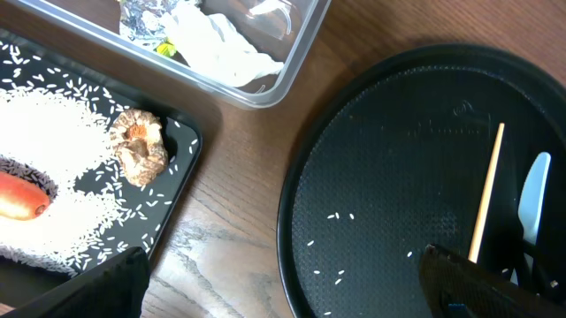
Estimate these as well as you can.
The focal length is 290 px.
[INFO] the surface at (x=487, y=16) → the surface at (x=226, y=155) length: 31.3 cm
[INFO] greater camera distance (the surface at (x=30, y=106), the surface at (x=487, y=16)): The surface at (x=487, y=16)
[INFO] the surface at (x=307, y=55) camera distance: 28.0 cm
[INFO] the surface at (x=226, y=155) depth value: 27.0 cm
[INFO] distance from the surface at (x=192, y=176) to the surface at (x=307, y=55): 16.0 cm
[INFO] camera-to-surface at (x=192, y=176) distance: 26.6 cm
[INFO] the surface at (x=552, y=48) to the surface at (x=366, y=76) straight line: 22.5 cm
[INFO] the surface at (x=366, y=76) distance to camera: 27.6 cm
